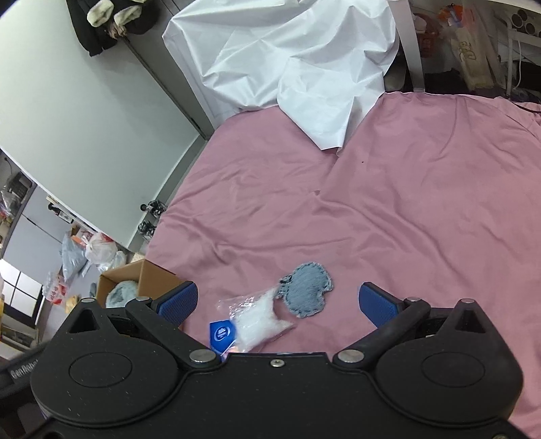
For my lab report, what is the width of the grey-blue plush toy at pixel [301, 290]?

Around 5.9 centimeters, I'd say.

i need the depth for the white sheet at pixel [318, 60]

The camera is 51.6 centimeters from the white sheet at pixel [318, 60].

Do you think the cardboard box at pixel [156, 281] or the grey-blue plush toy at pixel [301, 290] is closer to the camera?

It's the grey-blue plush toy.

